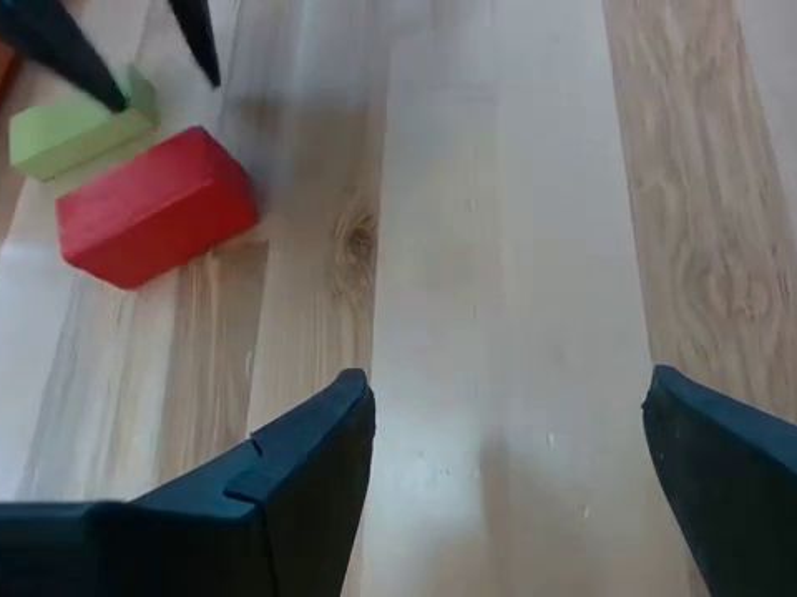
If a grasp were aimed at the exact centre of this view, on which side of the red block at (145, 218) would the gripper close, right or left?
right
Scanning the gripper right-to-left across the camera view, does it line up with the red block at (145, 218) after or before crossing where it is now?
after
